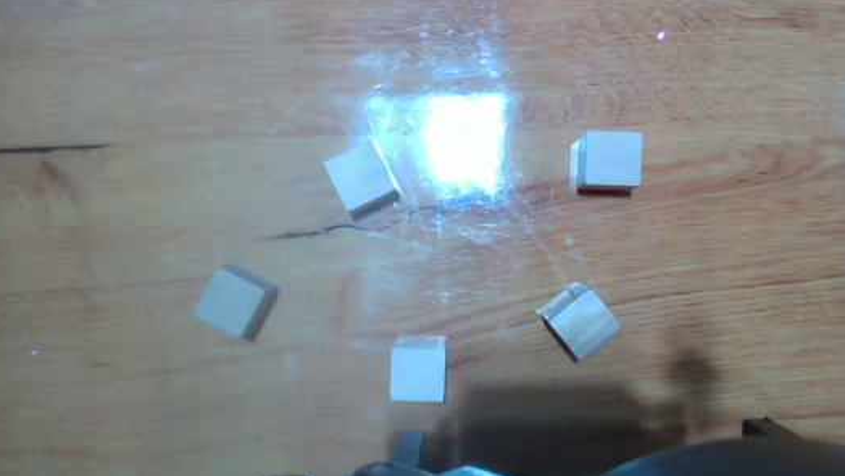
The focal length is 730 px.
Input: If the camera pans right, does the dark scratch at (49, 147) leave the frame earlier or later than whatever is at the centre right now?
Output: earlier
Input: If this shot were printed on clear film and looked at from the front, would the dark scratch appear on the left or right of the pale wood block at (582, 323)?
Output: left
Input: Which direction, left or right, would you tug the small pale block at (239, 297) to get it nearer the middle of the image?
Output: right
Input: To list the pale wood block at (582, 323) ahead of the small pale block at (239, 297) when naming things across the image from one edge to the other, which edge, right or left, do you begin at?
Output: right
